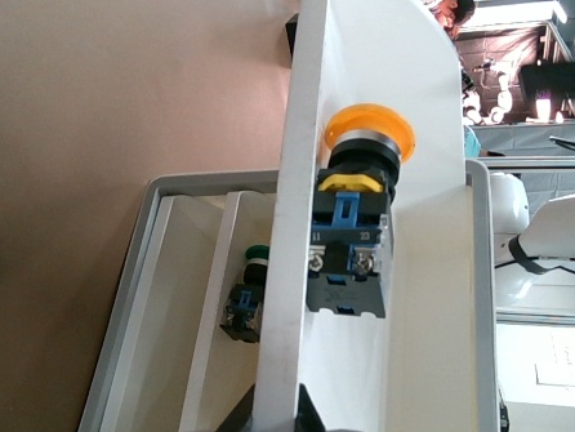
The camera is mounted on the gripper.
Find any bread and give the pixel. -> Can't see any bread
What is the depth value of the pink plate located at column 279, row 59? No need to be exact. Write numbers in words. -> Not in the image
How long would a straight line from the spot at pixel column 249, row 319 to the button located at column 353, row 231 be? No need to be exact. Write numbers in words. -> Twenty-three centimetres
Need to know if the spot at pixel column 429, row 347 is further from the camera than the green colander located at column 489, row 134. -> Green colander not visible
